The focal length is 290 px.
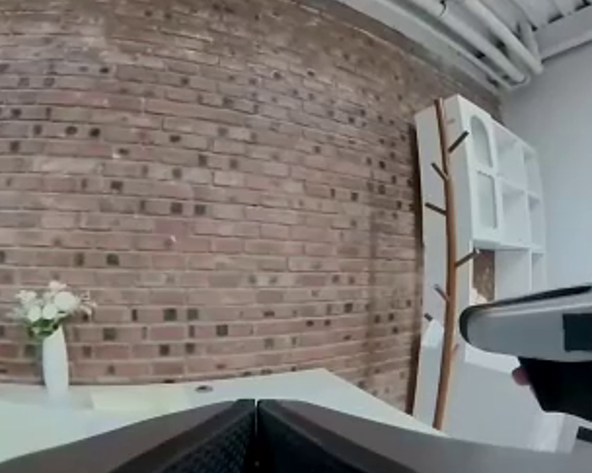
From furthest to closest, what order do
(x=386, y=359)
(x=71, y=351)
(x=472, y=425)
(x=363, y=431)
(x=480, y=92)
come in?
(x=480, y=92) > (x=386, y=359) > (x=472, y=425) > (x=71, y=351) > (x=363, y=431)

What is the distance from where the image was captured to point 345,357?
118.1cm

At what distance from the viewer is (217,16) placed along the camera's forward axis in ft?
3.387

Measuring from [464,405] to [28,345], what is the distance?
1622mm

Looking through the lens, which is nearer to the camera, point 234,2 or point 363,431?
point 363,431

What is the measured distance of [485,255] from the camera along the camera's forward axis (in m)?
1.677

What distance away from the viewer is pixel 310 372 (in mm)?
1042

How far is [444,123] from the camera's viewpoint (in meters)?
0.974

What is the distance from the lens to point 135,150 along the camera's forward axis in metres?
0.848

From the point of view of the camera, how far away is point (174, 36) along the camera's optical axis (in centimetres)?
93.8

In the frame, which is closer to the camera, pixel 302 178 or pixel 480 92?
pixel 302 178

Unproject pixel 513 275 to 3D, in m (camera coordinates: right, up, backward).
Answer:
(1.275, -0.207, -1.560)

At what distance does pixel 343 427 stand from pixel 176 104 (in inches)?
42.56

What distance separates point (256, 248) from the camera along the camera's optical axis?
3.375ft

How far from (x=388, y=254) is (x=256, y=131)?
0.785 metres

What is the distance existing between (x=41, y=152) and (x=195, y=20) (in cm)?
77.3

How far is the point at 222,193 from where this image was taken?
3.231 feet

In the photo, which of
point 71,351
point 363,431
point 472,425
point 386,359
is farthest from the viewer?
point 386,359

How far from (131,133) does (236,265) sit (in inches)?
22.48

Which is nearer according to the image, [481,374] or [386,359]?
[481,374]

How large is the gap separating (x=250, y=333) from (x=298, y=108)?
907 millimetres

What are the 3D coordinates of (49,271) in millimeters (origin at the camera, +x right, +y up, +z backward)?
(-727, -97, -688)

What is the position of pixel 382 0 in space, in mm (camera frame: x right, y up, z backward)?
(491, 1237, -1338)
